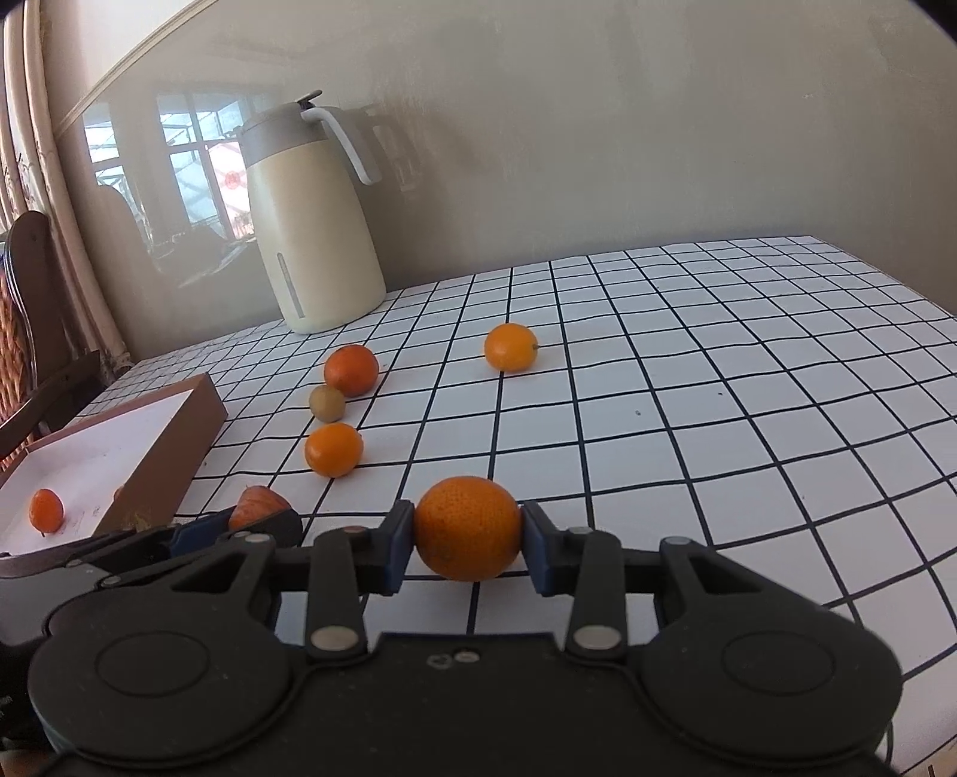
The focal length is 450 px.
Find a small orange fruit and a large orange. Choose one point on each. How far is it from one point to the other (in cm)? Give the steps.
Small orange fruit: pixel (334, 449), depth ≈ 23.9 cm
Large orange: pixel (466, 519), depth ≈ 12.1 cm
Difference across the image ≈ 7.4 cm
Depth difference = 23.9 - 12.1 = 11.8 cm
Distance = √(difference across the image² + depth difference²) = √(7.4² + 11.8²) = 13.9 cm
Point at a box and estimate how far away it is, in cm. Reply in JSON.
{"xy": [161, 465], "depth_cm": 24.9}
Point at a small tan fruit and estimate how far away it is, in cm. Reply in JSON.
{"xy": [327, 403], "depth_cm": 29.5}
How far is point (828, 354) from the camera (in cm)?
22.7
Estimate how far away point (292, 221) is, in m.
0.43
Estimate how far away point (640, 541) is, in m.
0.16
